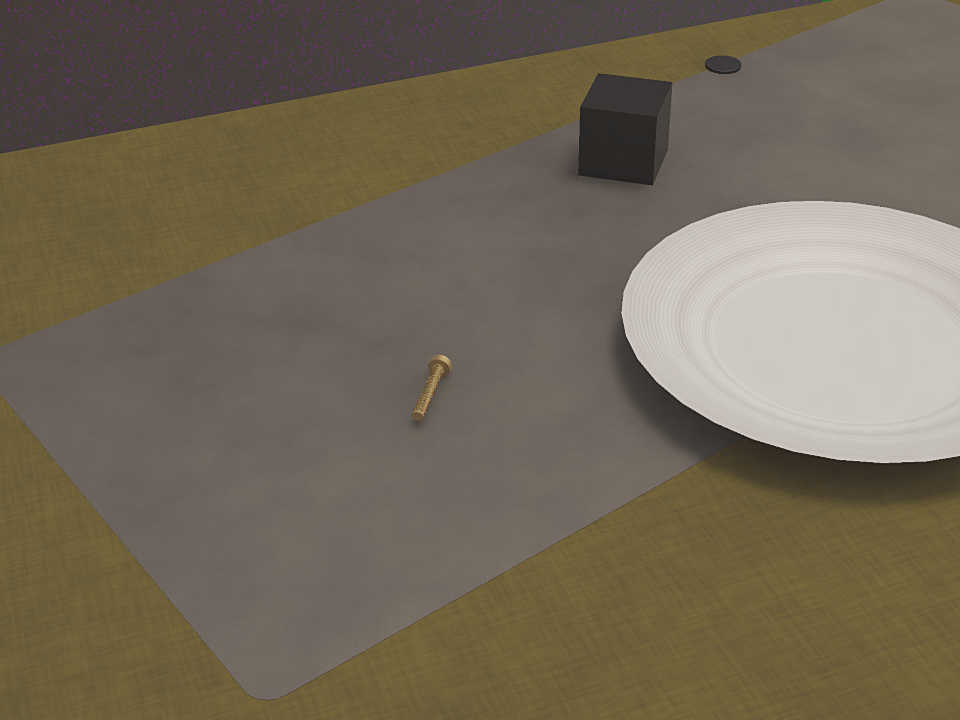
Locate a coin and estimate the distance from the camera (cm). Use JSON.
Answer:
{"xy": [723, 64], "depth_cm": 85.5}

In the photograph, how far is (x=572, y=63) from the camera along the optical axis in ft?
2.837

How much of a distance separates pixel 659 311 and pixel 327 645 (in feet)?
0.718

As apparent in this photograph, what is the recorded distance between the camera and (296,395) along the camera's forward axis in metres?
0.620

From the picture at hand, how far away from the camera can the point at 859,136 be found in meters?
0.789

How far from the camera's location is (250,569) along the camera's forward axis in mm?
540

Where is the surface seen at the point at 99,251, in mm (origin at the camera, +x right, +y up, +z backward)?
(-182, 52, -712)

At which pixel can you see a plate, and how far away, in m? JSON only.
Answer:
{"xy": [809, 327], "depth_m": 0.646}

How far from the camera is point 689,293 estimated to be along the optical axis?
25.86 inches

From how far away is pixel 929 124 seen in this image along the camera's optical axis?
2.619ft

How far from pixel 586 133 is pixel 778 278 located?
0.132 meters

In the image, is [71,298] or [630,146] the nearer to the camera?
[71,298]

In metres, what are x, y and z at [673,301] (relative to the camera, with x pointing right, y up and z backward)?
(0.084, 0.025, -0.649)

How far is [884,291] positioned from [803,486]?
0.449 feet

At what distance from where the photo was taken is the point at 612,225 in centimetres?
72.2

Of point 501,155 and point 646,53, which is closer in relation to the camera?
point 501,155

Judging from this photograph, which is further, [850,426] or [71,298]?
[71,298]

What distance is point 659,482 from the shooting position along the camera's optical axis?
57.3 cm

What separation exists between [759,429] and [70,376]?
288mm
